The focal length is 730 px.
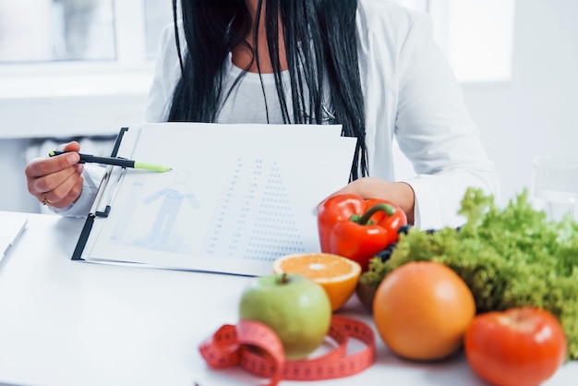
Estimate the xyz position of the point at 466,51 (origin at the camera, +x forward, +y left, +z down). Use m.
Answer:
(2.46, -0.60, -0.48)

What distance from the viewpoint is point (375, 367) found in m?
0.72

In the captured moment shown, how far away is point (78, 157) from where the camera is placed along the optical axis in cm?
118

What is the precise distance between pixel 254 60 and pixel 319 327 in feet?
2.87

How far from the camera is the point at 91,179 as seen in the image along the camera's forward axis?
4.17ft

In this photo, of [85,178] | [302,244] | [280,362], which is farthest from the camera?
[85,178]

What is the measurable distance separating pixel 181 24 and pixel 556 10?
4.25 feet

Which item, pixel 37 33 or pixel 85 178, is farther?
pixel 37 33

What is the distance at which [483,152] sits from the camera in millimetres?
1361

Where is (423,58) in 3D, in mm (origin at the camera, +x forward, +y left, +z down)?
(1404, -260, -260)

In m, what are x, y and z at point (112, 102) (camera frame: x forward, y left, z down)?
(2.32, 0.57, -0.29)

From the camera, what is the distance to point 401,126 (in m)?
1.44

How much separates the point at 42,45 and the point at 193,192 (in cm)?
182

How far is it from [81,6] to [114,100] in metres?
0.51

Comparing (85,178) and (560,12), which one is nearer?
(85,178)

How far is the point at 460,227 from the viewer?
83 cm

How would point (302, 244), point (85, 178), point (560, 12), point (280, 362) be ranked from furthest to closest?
point (560, 12), point (85, 178), point (302, 244), point (280, 362)

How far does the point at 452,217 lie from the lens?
3.73 ft

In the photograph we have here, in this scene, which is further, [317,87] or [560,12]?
[560,12]

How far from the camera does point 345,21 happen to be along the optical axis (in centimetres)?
138

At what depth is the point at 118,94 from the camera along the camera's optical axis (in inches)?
91.2

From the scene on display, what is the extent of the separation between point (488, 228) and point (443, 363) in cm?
15

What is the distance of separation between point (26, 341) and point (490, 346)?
499 mm
